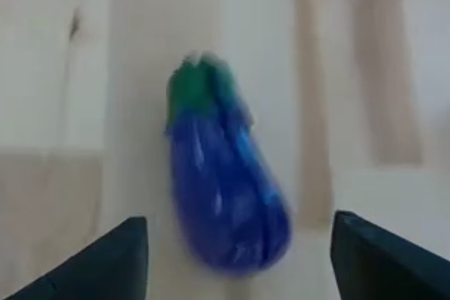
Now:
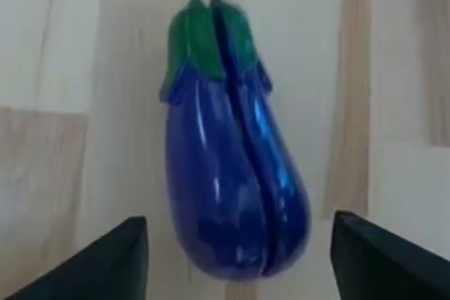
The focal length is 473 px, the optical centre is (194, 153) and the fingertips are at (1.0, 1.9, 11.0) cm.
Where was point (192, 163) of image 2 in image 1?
[194, 184]
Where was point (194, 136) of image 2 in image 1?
[195, 162]
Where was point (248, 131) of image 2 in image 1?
[240, 155]
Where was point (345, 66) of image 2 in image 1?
[306, 105]
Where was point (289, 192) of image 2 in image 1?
[276, 203]
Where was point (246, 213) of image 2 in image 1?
[244, 220]
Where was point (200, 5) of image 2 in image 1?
[192, 61]
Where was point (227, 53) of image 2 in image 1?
[218, 96]
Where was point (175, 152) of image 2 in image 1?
[180, 175]
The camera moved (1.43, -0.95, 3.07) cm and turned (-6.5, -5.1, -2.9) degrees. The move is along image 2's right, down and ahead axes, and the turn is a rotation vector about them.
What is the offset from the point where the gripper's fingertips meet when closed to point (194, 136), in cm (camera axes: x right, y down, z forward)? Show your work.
In image 1: (195, 162)
Lens distortion: small
With the camera's turn undone = (195, 162) rotated by (6.5, 5.1, 2.9) degrees = (238, 109)
Shift in x = 238 − 194 = 44 px
Pixels from centre = 238 − 194 = 44 px
Depth = (focal length × move right − pixels from centre × move ahead) / shift = (473 × 1.43 − 44 × 3.07) / 44 = (676.39 − 135.08) / 44 = 541.31 / 44 = 12.3 cm
Right of the camera = (x − centre x) × depth / focal length = (194 − 194) × 12.3 / 473 = 0.0 cm
Down from the camera = (y − centre y) × depth / focal length = (136 − 153) × 12.3 / 473 = -0.4 cm
From the fingertips = (right, down, depth) − fingertips = (0.0, -0.4, 12.3) − (1.0, 1.9, 11.0) = (-1.0, -2.3, 1.3) cm
Between the fingers? no
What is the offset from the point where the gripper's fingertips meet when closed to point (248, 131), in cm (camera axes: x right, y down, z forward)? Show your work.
In image 1: (240, 155)
Lens distortion: small
With the camera's turn undone = (240, 155) rotated by (6.5, 5.1, 2.9) degrees = (285, 104)
Shift in x = 285 − 248 = 37 px
Pixels from centre = 285 − 194 = 91 px
Depth = (focal length × move right − pixels from centre × move ahead) / shift = (473 × 1.43 − 91 × 3.07) / 37 = (676.39 − 279.37) / 37 = 397.02 / 37 = 10.7 cm
Right of the camera = (x − centre x) × depth / focal length = (248 − 194) × 10.7 / 473 = 1.2 cm
Down from the camera = (y − centre y) × depth / focal length = (131 − 153) × 10.7 / 473 = -0.5 cm
From the fingertips = (right, down, depth) − fingertips = (1.2, -0.5, 10.7) − (1.0, 1.9, 11.0) = (0.2, -2.4, -0.3) cm
Between the fingers? no
